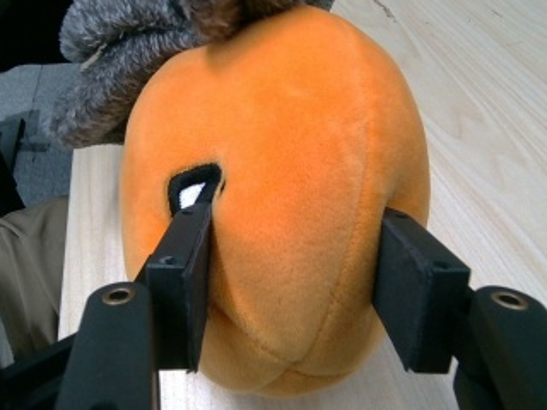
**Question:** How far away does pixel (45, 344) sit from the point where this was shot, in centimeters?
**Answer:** 27 centimeters

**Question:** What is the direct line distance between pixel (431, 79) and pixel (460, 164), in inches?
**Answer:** 3 inches

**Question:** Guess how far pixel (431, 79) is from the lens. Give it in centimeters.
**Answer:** 27 centimeters

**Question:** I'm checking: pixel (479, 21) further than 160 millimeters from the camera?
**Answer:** Yes

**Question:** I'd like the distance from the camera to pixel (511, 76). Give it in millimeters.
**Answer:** 266 millimeters

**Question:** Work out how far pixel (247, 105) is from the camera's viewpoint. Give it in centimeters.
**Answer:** 9 centimeters

